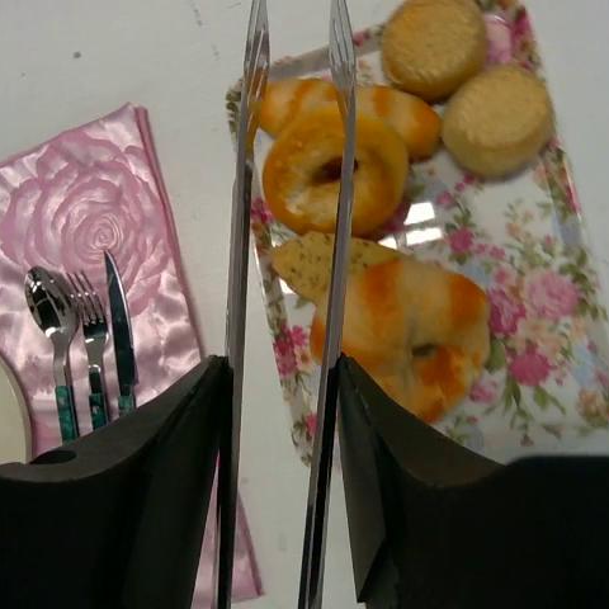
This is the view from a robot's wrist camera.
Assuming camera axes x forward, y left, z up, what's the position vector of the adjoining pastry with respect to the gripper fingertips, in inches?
(6.5, -3.0, 5.6)
